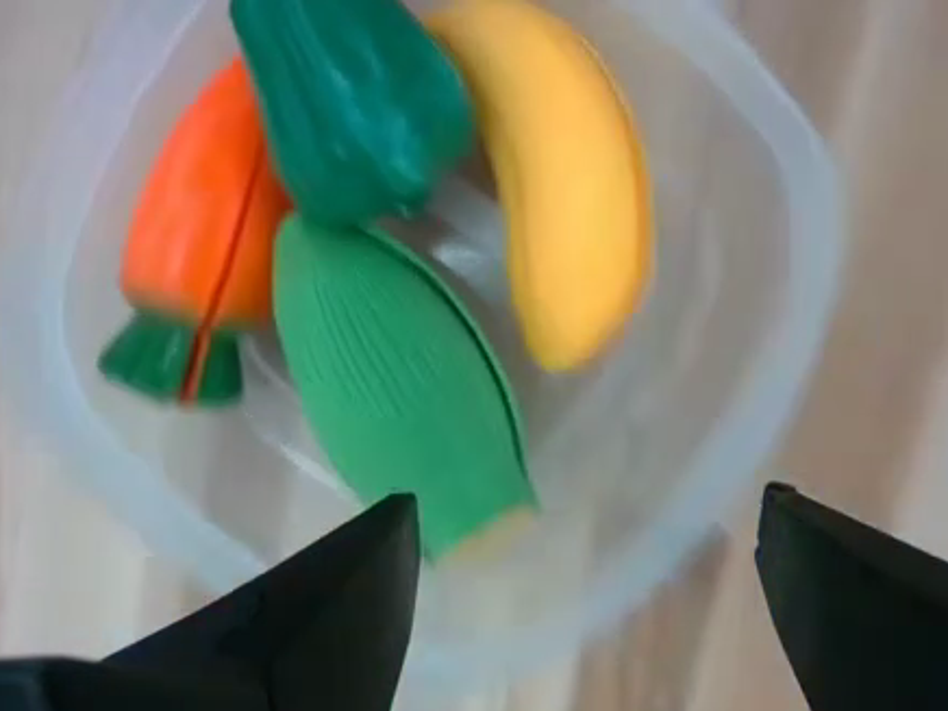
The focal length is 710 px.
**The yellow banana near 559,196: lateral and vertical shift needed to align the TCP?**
Adjust 1 millimetre left and 44 millimetres up.

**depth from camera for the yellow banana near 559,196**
Its depth is about 162 millimetres.

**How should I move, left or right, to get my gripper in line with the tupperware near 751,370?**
right

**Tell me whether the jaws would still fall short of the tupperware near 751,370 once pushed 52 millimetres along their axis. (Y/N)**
Y

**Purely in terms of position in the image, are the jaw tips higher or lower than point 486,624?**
The jaw tips are higher in the image.

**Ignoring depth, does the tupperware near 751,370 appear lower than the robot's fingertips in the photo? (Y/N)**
N.

